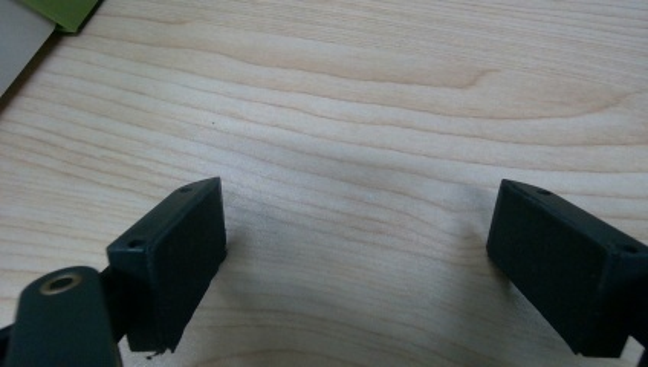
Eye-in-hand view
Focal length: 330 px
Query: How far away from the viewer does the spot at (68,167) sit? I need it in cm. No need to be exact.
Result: 12 cm
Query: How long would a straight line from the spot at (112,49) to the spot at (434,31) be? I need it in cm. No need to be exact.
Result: 14 cm
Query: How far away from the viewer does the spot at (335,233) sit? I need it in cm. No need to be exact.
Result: 10 cm
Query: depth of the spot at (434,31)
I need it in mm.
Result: 145 mm
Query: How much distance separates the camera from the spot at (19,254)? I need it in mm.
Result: 101 mm
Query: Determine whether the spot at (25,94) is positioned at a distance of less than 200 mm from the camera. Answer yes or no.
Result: Yes
